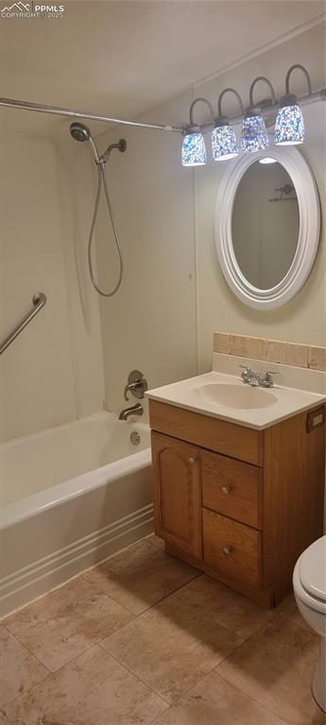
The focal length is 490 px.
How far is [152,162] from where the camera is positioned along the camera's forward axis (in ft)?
8.14

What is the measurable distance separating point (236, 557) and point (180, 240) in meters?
1.48

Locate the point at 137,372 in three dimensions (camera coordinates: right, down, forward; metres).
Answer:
(-0.15, 0.06, 2.86)

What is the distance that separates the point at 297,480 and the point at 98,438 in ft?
4.91

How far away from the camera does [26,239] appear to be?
107 inches

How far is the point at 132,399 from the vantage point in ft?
9.70

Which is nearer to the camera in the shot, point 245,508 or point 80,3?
point 80,3

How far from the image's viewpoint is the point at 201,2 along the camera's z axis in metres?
1.50

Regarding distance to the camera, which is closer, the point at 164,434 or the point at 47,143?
the point at 164,434

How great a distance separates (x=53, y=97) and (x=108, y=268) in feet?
3.18

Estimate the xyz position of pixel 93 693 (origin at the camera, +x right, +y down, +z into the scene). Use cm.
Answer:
(-22, 104, 154)

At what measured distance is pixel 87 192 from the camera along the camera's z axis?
2.89 m

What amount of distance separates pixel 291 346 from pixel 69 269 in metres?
1.49

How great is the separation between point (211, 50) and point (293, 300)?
3.29ft

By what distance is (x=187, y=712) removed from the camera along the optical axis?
1.46 meters

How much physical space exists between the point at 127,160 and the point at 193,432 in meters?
1.56

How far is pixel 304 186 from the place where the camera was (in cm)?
187

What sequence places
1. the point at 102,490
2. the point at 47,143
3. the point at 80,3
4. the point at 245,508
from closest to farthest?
the point at 80,3 < the point at 245,508 < the point at 102,490 < the point at 47,143

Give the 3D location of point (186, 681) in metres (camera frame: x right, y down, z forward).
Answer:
(0.08, 1.02, 1.57)

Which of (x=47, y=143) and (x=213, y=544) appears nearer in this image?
(x=213, y=544)

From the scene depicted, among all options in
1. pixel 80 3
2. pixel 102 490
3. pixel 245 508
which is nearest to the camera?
pixel 80 3

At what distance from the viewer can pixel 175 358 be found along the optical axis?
8.55 feet

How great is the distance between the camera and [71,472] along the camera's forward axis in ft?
9.39
